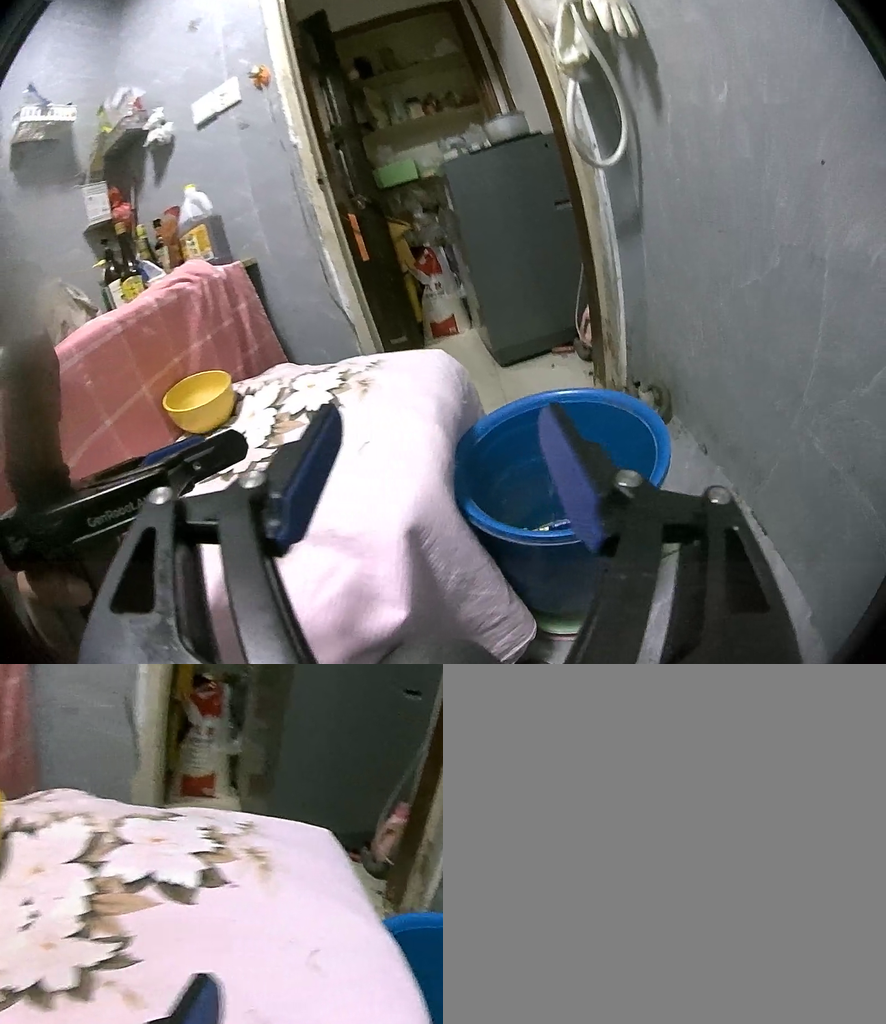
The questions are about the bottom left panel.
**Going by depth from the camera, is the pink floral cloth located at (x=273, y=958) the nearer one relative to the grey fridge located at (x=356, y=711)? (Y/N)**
Y

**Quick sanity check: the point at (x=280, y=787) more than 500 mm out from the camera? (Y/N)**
Y

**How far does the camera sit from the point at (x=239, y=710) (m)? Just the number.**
1.709

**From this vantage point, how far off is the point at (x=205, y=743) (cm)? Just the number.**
169.1

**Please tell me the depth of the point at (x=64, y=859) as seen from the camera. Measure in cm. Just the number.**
37.8

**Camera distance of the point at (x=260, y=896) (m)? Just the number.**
0.340

